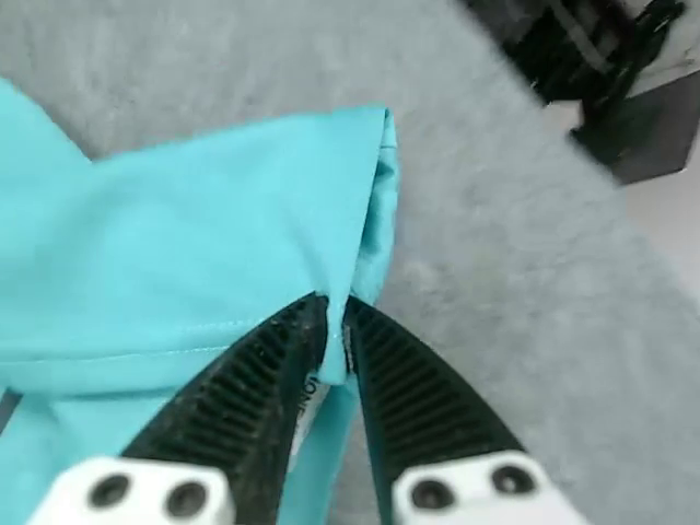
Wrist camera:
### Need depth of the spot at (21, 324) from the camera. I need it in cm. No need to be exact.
14 cm or so.

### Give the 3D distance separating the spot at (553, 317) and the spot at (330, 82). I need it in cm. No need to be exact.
I get 15 cm.

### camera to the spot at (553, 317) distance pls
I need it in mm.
The depth is 234 mm.

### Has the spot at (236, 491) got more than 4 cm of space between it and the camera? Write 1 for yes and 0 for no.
1

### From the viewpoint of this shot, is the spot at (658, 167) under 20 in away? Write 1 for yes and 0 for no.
0

